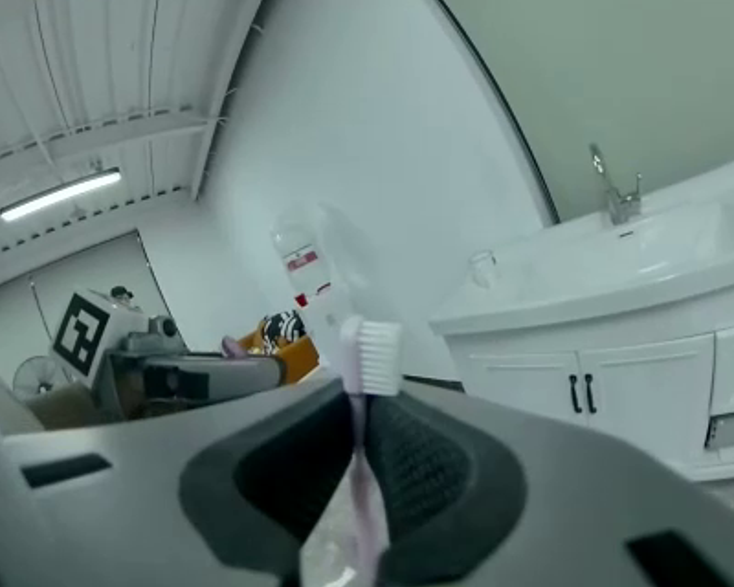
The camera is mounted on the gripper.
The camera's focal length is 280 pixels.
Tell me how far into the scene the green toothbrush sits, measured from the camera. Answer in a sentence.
I don't see the green toothbrush anywhere in the frame.
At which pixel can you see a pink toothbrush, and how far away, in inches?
(371, 360), 3.8 inches
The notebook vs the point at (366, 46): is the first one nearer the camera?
The camera can't see the notebook from here.
